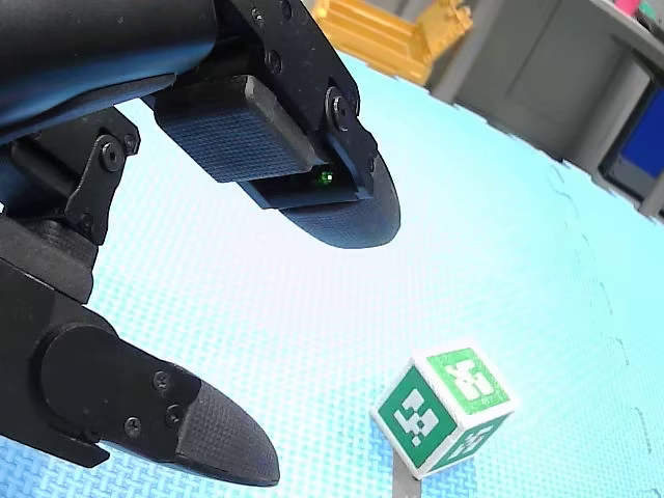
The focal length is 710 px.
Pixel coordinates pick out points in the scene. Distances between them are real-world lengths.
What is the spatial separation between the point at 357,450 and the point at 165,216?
12.5 cm

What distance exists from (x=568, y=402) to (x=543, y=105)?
88.31 inches

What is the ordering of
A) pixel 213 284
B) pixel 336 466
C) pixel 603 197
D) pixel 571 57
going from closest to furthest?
1. pixel 336 466
2. pixel 213 284
3. pixel 603 197
4. pixel 571 57

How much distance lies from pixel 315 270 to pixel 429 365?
89 mm

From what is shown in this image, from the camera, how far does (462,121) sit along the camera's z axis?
52.4 centimetres

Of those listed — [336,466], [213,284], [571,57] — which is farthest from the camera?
[571,57]

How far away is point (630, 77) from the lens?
2155 millimetres

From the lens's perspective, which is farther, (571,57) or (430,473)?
(571,57)

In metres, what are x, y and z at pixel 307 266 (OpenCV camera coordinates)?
(0.007, -0.006, 0.303)

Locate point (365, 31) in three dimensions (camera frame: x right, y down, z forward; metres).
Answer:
(0.187, -0.631, 1.682)

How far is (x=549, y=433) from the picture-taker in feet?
0.918

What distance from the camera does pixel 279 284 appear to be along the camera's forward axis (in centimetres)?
28.5

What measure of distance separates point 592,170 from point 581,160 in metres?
0.064

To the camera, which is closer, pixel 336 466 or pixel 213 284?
pixel 336 466

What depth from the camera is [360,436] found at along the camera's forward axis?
23.8 centimetres

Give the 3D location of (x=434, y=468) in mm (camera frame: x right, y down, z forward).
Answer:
(49, 64, 230)

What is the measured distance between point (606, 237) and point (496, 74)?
1.971 metres

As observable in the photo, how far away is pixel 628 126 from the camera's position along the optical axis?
2.241 metres

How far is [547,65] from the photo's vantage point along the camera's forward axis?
7.234ft

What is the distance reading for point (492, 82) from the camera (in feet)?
7.484

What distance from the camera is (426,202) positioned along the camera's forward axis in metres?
0.393

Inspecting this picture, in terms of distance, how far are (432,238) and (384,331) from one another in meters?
0.094

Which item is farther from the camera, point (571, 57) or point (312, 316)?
point (571, 57)
